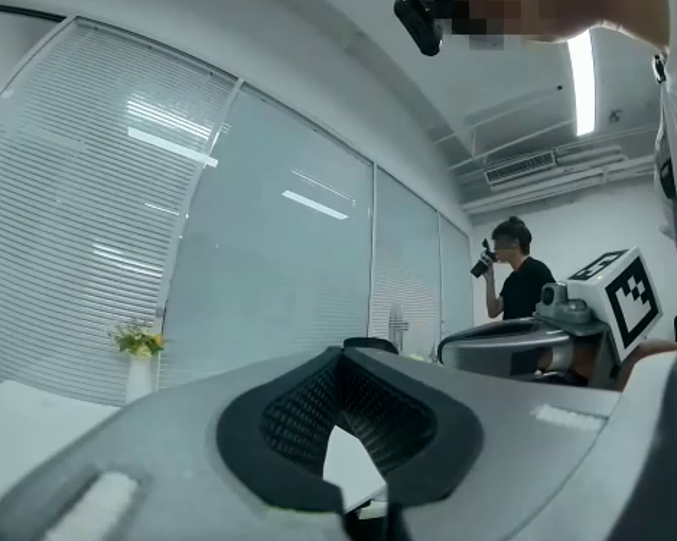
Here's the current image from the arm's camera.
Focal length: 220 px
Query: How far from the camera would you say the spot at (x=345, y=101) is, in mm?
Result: The spot at (x=345, y=101) sits about 1414 mm away.
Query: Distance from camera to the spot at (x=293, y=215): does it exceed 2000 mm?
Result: no
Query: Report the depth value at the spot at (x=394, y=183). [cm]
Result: Roughly 171.0 cm from the viewpoint.
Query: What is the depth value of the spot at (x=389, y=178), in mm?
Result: 1660 mm from the camera.
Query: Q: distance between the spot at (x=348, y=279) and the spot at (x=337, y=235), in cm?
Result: The distance is about 26.1 cm.
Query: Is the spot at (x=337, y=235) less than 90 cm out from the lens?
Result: no
